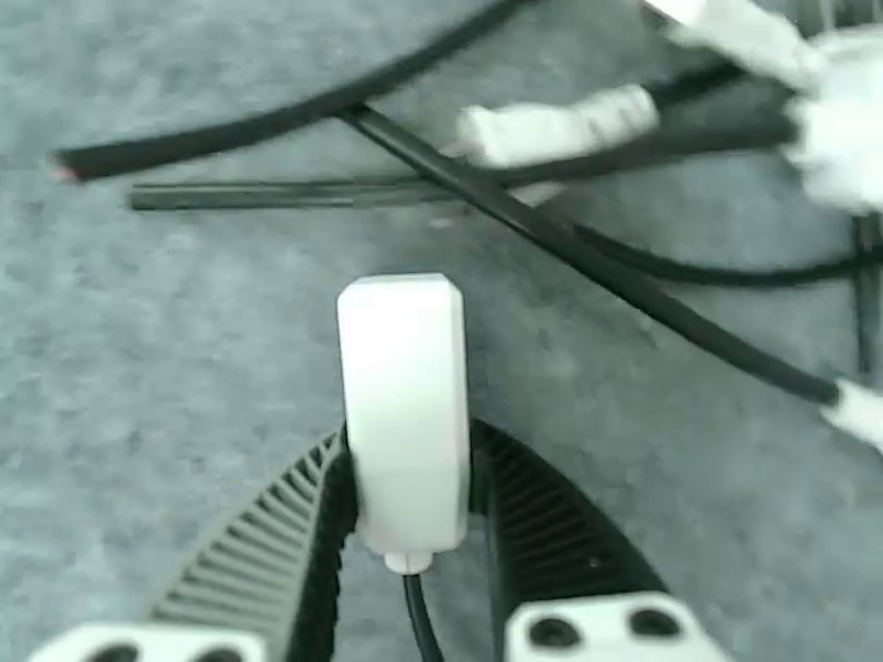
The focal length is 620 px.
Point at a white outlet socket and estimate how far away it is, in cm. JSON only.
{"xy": [399, 359], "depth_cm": 10.8}
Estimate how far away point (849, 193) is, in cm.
11.9
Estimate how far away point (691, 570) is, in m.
0.146
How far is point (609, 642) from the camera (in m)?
0.072
